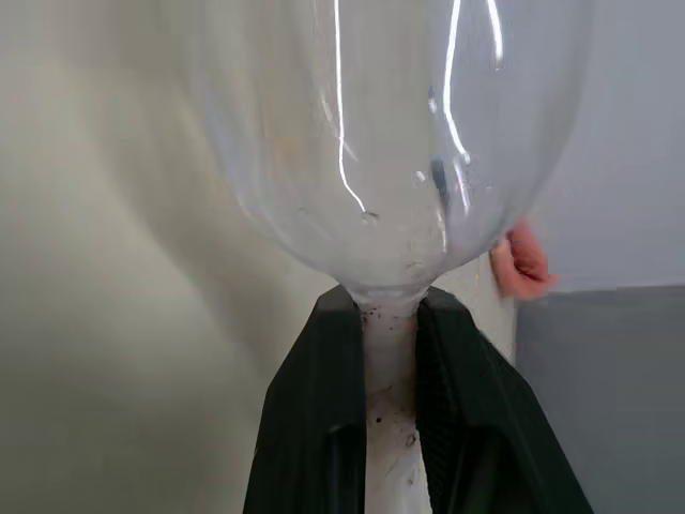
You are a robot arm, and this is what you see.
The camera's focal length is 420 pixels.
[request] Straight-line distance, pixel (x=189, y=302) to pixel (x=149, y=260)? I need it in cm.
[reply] 1.3 cm
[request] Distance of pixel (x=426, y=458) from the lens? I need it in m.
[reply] 0.074 m
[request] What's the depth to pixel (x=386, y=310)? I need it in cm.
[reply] 8.0 cm
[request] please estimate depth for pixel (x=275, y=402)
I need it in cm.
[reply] 6.3 cm
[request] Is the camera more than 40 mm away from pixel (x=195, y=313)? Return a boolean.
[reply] True
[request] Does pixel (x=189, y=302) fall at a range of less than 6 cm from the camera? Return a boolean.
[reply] False
